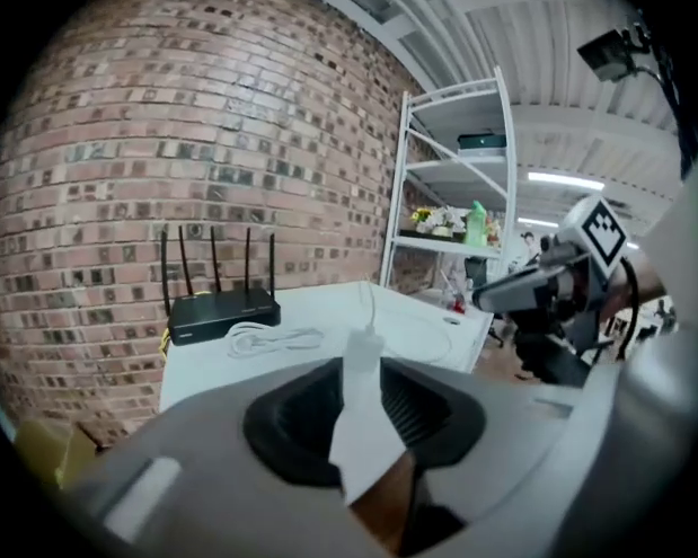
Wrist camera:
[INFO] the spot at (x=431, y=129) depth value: 84.4 centimetres
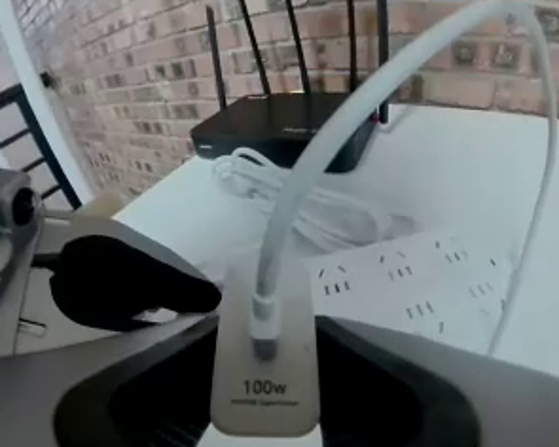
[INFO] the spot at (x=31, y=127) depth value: 111.0 centimetres
